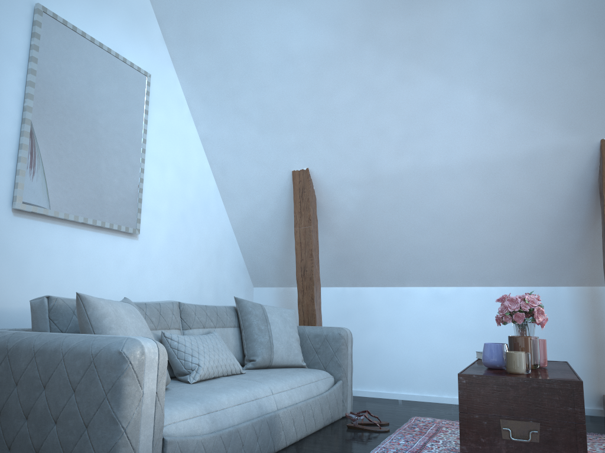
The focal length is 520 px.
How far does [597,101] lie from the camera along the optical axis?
10.9ft

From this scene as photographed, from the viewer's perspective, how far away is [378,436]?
309 centimetres

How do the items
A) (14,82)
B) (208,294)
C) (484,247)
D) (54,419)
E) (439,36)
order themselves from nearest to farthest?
(54,419) → (14,82) → (439,36) → (484,247) → (208,294)

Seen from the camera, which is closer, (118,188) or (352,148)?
(118,188)

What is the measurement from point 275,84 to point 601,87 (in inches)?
86.1

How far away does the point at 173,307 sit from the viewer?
3.01 meters

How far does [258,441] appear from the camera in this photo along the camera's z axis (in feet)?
8.16

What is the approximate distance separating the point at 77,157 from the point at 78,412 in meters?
1.87

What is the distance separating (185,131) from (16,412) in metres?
2.81

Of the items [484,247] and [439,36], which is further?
[484,247]

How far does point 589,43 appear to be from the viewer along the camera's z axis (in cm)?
317

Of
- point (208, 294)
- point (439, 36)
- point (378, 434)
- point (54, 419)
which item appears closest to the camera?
point (54, 419)

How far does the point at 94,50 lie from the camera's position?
334cm

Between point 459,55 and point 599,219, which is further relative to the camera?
point 599,219

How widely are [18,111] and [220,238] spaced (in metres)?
2.10

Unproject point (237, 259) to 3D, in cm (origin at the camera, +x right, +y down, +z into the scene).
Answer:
(-61, 31, 491)

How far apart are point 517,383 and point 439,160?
2228 millimetres

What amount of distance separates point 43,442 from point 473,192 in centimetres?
319

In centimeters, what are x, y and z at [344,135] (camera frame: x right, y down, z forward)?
(32, -69, 400)

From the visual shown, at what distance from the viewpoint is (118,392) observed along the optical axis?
170 centimetres

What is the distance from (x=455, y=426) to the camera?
3380 millimetres

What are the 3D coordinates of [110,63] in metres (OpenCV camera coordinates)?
(-1.27, -1.08, 3.46)

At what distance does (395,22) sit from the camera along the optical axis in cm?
345
